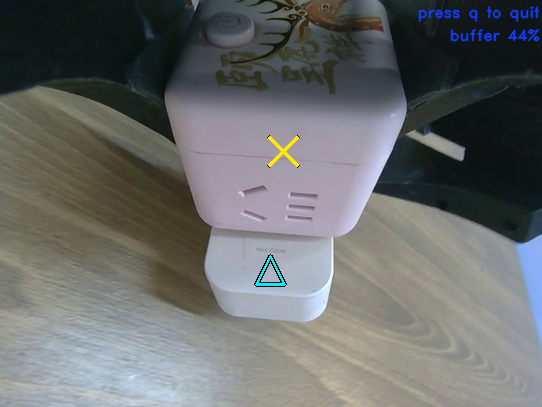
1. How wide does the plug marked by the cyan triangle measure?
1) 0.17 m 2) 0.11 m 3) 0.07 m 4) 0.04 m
4) 0.04 m
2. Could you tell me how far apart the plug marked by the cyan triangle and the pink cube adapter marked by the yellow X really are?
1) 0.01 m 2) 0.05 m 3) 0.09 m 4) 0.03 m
2) 0.05 m
